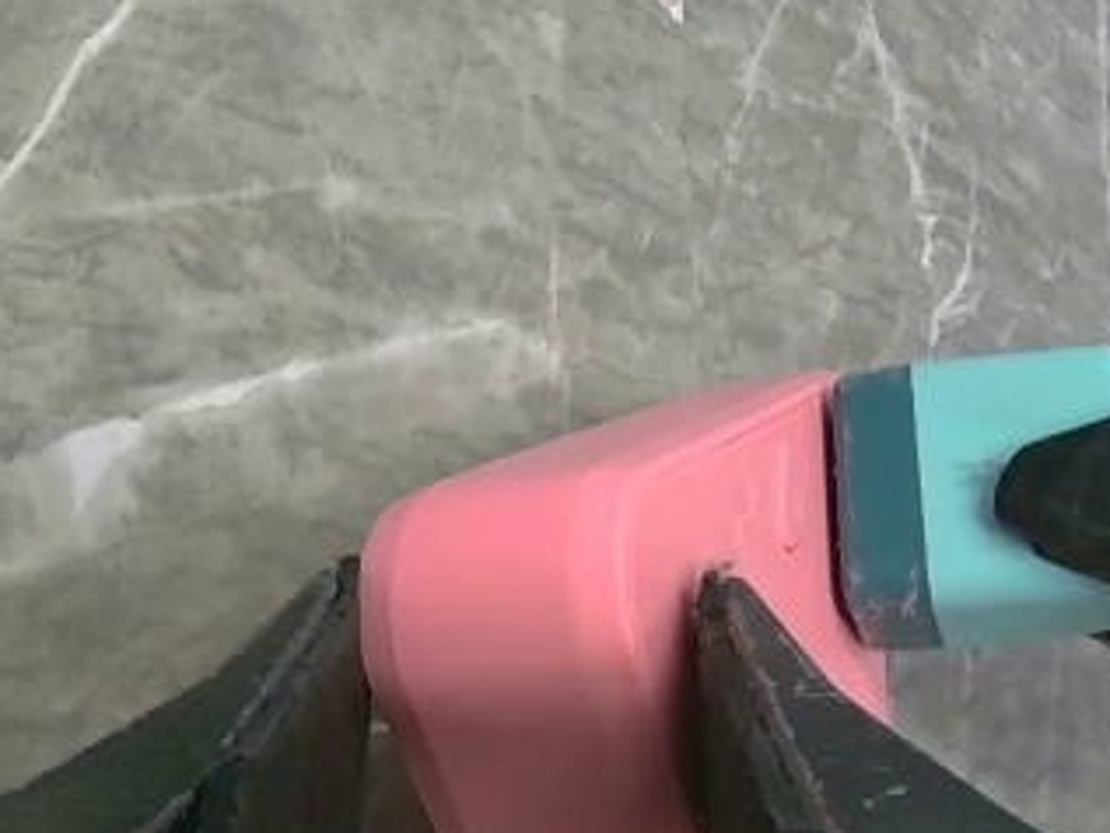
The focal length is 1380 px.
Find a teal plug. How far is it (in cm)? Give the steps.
Location: (933, 572)
Edge pixels: (978, 358), (997, 641)
Apparent size = sqrt((997 - 978)^2 + (641 - 358)^2) = 284 px
True size ≈ 4.3 cm
Distance = focal length * true size / apparent size = 1380 * 4.3 / 284 = 20.9 cm
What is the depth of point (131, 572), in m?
0.175
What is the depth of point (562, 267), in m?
0.253
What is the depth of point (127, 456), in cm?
18.0
